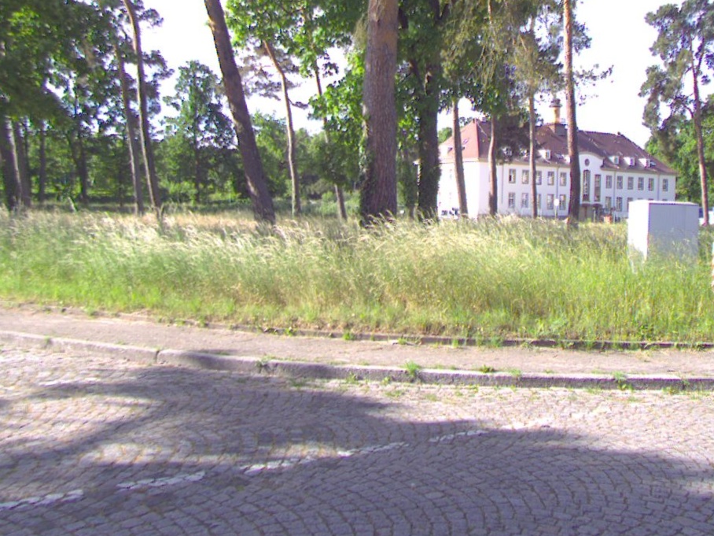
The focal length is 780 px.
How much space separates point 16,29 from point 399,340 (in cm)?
1131

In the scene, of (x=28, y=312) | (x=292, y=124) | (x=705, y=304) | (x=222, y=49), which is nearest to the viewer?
(x=705, y=304)

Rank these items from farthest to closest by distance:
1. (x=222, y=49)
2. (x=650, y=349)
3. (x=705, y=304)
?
(x=222, y=49), (x=705, y=304), (x=650, y=349)

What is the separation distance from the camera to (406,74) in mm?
20321

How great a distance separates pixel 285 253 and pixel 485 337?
3204 mm

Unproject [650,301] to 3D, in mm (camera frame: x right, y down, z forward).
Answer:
(3519, 382, 9326)

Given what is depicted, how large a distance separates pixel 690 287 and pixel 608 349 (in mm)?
1832

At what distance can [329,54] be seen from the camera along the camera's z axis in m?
22.6

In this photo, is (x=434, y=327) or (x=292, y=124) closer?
(x=434, y=327)

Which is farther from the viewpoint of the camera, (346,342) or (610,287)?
(610,287)

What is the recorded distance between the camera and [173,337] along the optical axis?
874 cm

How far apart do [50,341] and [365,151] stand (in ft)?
22.5

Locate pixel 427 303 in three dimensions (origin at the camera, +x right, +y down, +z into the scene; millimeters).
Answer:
(842, 398, 9325)

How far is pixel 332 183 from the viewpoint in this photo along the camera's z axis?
23060 millimetres

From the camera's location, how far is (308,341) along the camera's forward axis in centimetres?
870

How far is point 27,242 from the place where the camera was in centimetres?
1143

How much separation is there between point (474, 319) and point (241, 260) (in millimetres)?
3168

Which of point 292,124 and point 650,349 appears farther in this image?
point 292,124

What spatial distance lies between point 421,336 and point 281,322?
5.47ft

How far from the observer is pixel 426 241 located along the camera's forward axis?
11.0 m

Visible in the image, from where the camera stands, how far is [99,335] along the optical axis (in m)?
8.68

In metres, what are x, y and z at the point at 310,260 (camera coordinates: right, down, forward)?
(-0.57, -0.09, 9.72)

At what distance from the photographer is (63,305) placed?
1034cm
